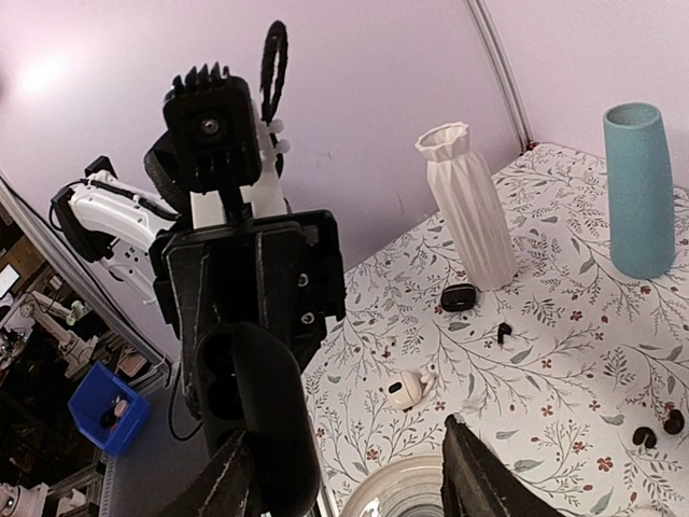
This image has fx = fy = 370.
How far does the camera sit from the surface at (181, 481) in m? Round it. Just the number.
0.50
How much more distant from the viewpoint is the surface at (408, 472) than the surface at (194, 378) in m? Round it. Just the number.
0.25
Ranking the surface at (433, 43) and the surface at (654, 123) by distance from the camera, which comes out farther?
surface at (433, 43)
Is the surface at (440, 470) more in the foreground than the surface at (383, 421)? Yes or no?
Yes
